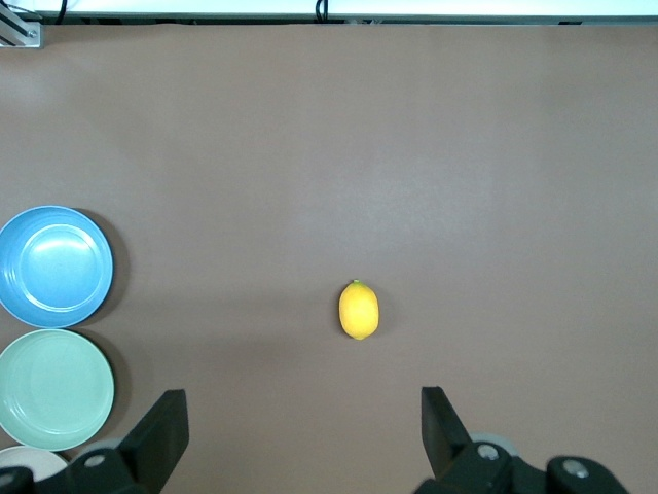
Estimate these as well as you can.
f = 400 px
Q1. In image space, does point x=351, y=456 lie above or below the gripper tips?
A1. below

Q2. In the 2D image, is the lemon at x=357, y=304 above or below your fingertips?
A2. above

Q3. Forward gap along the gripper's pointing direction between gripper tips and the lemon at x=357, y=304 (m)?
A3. 0.428

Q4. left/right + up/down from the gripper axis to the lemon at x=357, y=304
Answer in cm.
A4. right 5.3 / down 7.3

